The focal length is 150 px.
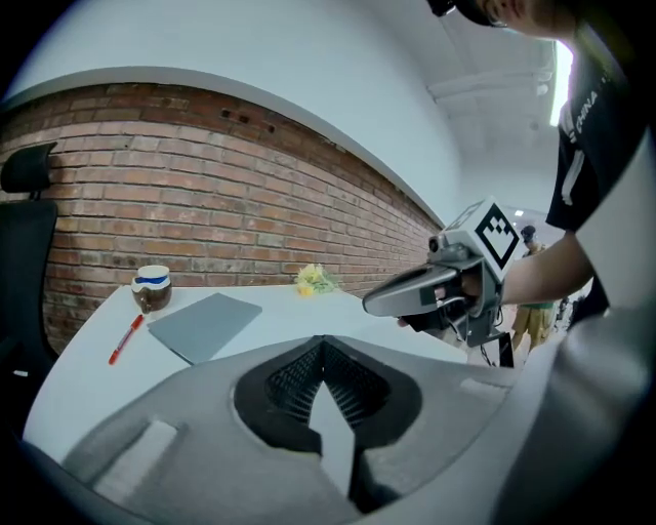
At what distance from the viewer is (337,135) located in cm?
59.1

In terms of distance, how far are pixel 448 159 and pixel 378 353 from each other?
2407 millimetres

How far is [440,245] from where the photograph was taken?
170 millimetres

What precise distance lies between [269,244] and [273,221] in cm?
9.7

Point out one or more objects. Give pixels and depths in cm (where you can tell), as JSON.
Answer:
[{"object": "red pen", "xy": [125, 337]}, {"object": "grey notebook", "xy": [204, 324], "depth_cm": 26.7}, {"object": "mug-like cup", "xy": [152, 287]}]

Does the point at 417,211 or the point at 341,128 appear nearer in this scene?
the point at 341,128

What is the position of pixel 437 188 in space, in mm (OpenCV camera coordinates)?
(1160, -729, 1296)

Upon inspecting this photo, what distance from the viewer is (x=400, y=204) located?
1.169 meters

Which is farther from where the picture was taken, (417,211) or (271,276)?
(417,211)

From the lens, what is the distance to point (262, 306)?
15.98 inches

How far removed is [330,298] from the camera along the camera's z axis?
0.549 meters

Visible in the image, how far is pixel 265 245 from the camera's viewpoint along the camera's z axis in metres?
0.628

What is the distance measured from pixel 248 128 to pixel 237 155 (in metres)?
0.125

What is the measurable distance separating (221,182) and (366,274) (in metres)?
0.994

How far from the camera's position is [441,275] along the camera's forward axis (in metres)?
0.140

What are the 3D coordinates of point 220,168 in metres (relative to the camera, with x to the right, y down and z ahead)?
(-0.372, -0.330, 0.457)

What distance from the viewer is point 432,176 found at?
1.175 metres

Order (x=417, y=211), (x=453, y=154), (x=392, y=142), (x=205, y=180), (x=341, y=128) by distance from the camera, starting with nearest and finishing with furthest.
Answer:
(x=205, y=180) → (x=341, y=128) → (x=392, y=142) → (x=417, y=211) → (x=453, y=154)
